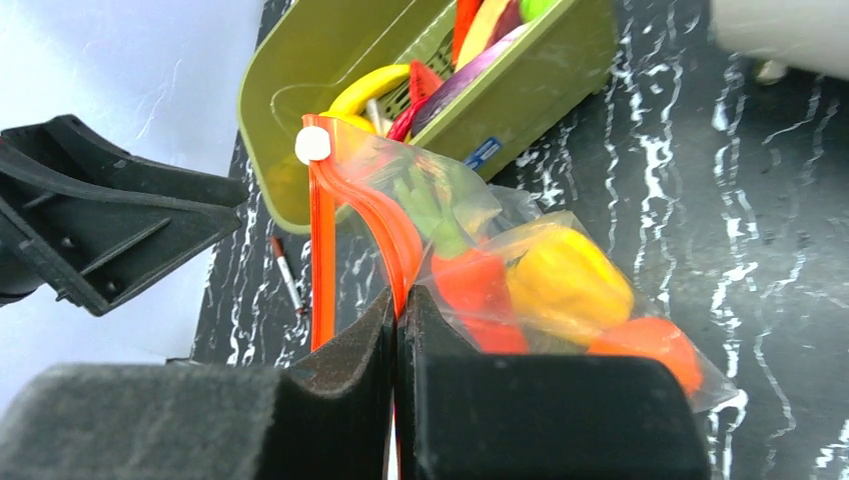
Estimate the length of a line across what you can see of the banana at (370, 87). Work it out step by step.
True size ≈ 10.7 cm
Edge pixels: (336, 112), (403, 64)
Apparent size = √((403 − 336)² + (112 − 64)²) = 82 px
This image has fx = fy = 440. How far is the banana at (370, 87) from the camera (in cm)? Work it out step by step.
Depth = focal length × true size / apparent size = 440 × 10.7 / 82 = 57.4 cm
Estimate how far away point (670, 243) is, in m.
0.381
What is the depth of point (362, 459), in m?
0.072
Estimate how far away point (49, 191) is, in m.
0.208
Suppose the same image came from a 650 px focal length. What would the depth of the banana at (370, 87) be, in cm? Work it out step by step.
Depth = focal length × true size / apparent size = 650 × 10.7 / 82 = 84.8 cm
